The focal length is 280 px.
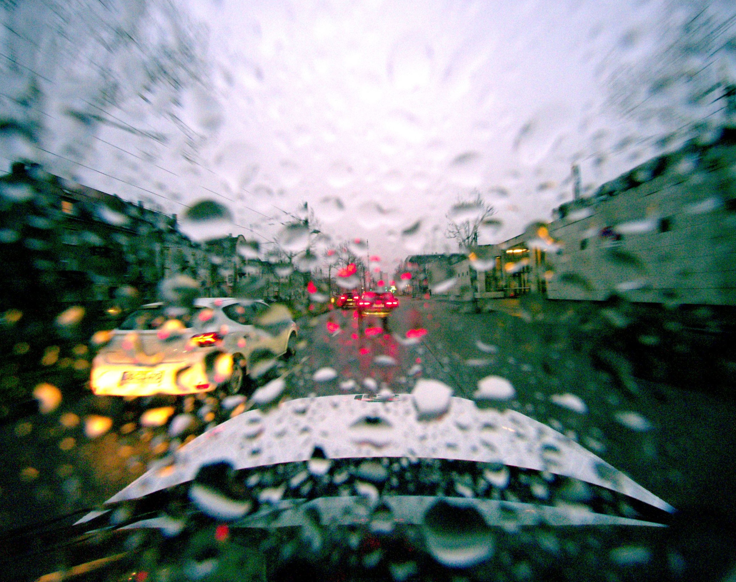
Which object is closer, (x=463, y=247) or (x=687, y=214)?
(x=687, y=214)

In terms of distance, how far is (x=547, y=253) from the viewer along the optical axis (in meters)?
20.2

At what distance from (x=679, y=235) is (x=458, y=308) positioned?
416 inches

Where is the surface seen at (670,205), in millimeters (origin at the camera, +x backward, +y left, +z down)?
(-11394, -12315, -3431)

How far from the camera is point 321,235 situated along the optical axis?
1912 cm

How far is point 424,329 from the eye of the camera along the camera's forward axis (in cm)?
1057

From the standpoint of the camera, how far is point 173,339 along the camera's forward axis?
3260 millimetres

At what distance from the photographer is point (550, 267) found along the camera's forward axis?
19994 millimetres

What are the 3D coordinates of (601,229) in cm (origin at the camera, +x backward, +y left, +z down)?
(-1060, -879, -228)

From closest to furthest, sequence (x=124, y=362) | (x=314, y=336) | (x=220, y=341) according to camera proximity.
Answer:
(x=124, y=362)
(x=220, y=341)
(x=314, y=336)

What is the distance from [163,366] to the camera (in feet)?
10.4

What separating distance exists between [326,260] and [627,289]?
2522 cm

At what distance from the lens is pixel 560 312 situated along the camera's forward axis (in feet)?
39.2

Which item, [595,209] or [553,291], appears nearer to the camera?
[595,209]

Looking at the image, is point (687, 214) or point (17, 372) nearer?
point (17, 372)

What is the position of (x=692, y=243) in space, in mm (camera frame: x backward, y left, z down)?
(-10680, -12389, -1755)

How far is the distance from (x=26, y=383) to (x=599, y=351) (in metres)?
10.1

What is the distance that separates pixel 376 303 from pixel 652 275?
12.5m

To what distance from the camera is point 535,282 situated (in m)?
22.2

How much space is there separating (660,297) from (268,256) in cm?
4451

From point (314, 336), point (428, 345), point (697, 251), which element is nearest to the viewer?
point (428, 345)

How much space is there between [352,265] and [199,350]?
129 ft

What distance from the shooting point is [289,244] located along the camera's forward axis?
18.6m
